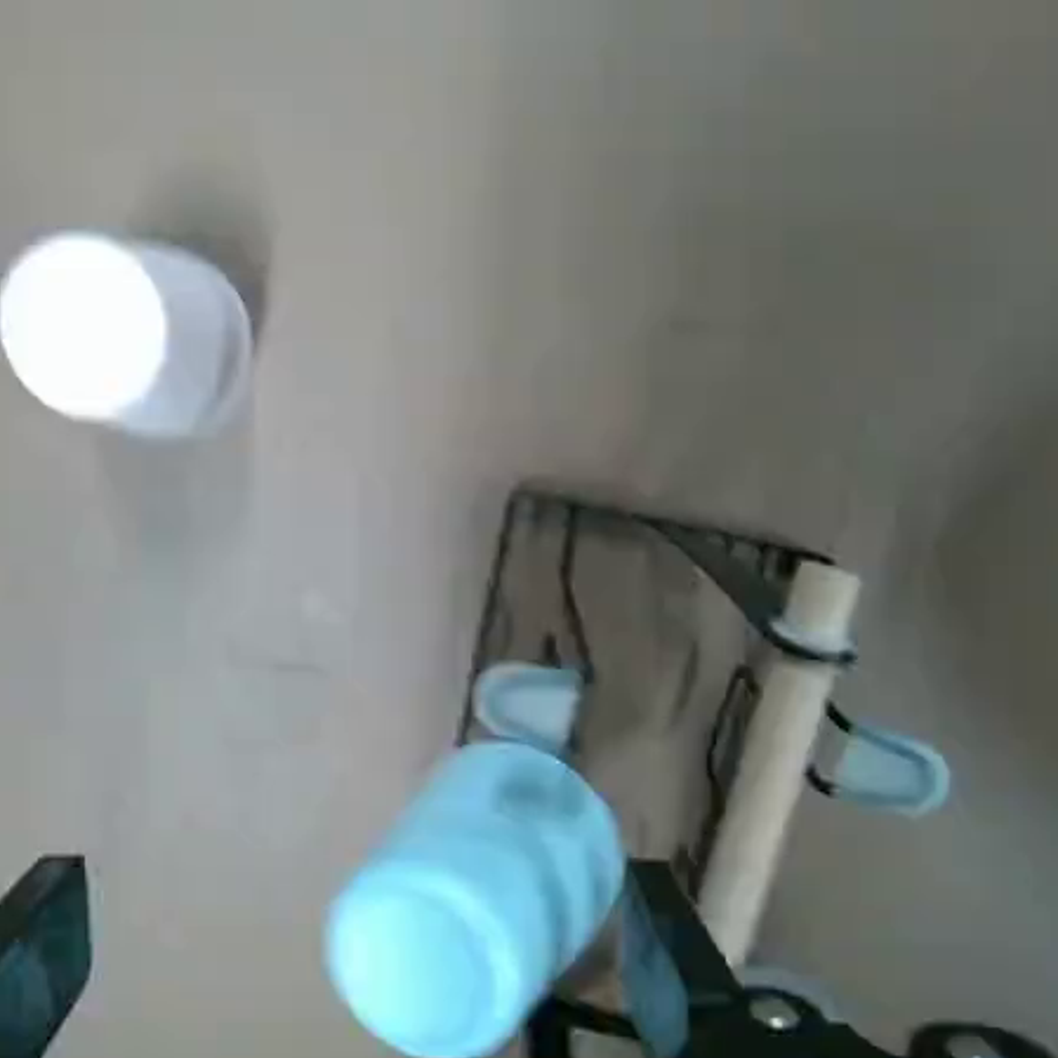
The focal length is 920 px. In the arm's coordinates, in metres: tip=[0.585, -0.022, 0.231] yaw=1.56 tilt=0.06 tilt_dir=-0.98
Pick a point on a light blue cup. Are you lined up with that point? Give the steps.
Light blue cup: at (491, 882)
Where the gripper would land: (426, 610)
Offset right in the image ≈ 0.022 m
Offset up in the image ≈ -0.016 m
Image right, in the arm's axes = (cos(yaw), sin(yaw)) = (cos(1.56), sin(1.56)) = (0.011, 1.000)
Image up, in the arm's axes = (-sin(yaw), cos(yaw)) = (-1.000, 0.011)
Move = offset right × image right + offset up × image up = 0.022 × (0.011, 1.000) + (-0.016) × (-1.000, 0.011) = (0.016, 0.022) m
New position = tip + move = (0.585, -0.022) + (0.016, 0.022) = (0.601, 0.000) m
Length of the move = √(0.016² + 0.022²) = 0.027 m
Lined up (within 0.02 m)? 0.027 ≥ 0.02, so no
